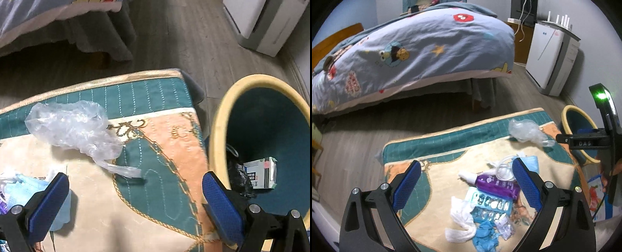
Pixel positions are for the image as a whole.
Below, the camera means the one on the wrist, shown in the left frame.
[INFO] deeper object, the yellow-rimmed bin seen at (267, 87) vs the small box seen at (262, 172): small box
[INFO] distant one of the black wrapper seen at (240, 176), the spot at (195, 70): spot at (195, 70)
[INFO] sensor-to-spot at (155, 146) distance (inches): 7.8
